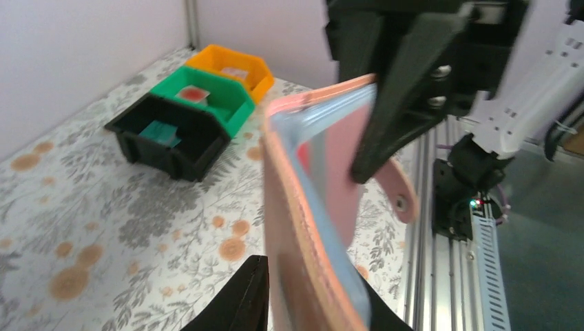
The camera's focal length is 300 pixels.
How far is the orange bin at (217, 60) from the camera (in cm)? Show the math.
True size ≈ 18.6 cm
Edge pixels: (203, 50), (270, 87)
Size in the image = sqrt((270 - 203)^2 + (87 - 50)^2) = 77 px
Distance = focal length * true size / size in the image = 300 * 18.6 / 77 = 72.5 cm
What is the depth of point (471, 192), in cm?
53.8
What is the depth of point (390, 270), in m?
0.48
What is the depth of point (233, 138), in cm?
63.5
